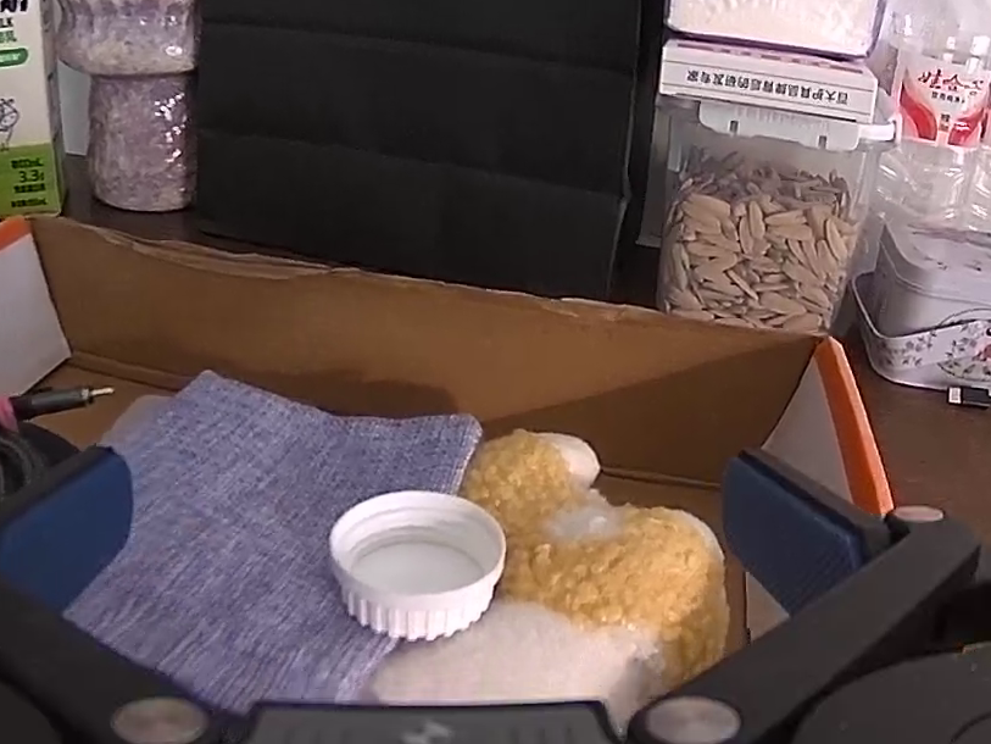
The white bottle cap at [417, 559]: how wide?
roughly 0.039 m
What depth would a depth sensor at the camera report for the white bottle cap at [417, 559]?
roughly 0.199 m
